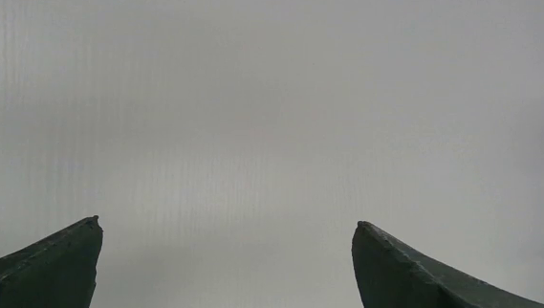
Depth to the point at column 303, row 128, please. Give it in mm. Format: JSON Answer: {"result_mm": 326}
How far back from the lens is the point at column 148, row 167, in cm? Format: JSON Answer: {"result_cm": 26.5}
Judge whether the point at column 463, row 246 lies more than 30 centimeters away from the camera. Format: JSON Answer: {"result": true}
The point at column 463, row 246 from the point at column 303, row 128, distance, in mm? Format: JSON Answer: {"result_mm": 198}
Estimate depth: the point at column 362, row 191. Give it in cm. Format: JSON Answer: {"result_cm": 34.5}
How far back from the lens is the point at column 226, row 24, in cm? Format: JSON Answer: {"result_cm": 30.7}
